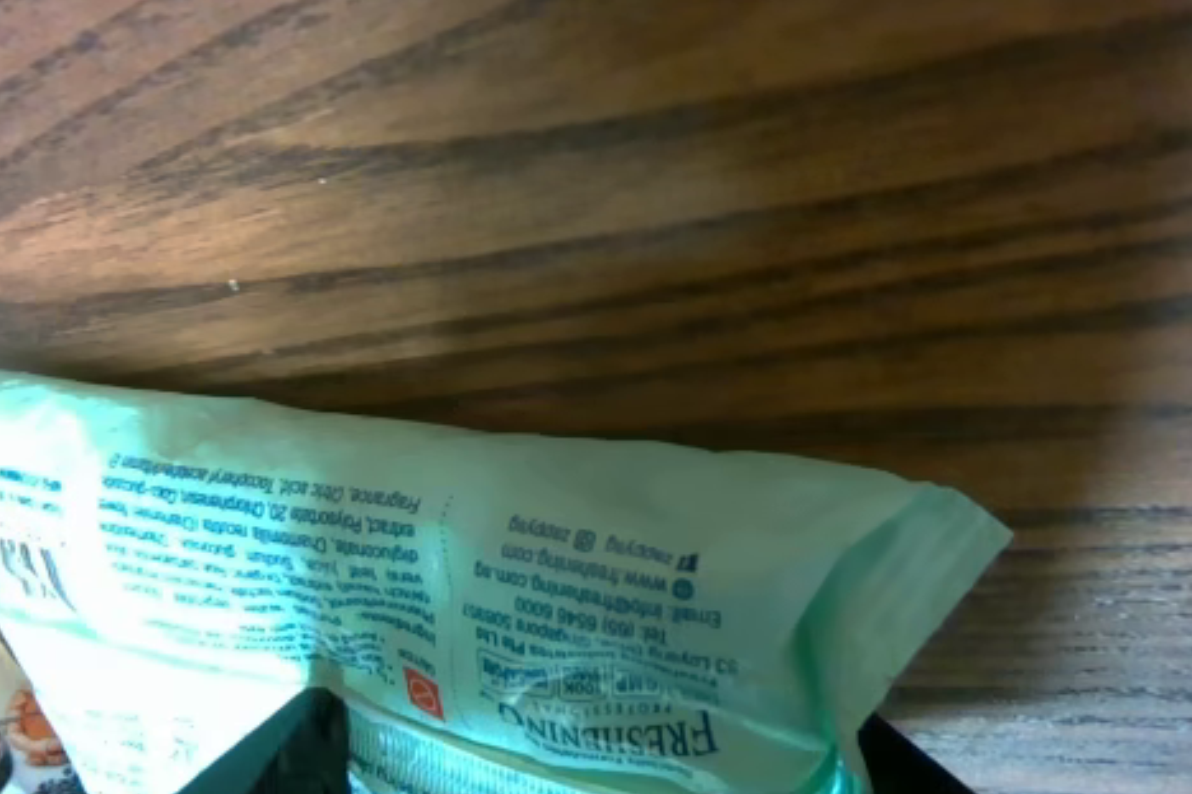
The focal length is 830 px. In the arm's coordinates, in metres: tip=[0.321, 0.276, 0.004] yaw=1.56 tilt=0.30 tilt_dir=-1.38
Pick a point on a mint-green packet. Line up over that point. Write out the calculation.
Mint-green packet: at (429, 589)
Spot straight below the gripper: (597, 733)
Offset right in the image ≈ -0.015 m
Offset up in the image ≈ 0.024 m
Image right, in the arm's axes = (cos(yaw), sin(yaw)) = (cos(1.56), sin(1.56)) = (0.011, 1.000)
Image up, in the arm's axes = (-sin(yaw), cos(yaw)) = (-1.000, 0.011)
Move = offset right × image right + offset up × image up = -0.015 × (0.011, 1.000) + 0.024 × (-1.000, 0.011) = (-0.024, -0.015) m
Goal = tip + move = (0.321, 0.276) + (-0.024, -0.015) = (0.297, 0.261) m
Distance to move = √((-0.024)² + (-0.015)²) = 0.028 m
Lined up before moving (within 0.02 m)? 0.028 ≥ 0.02, so no
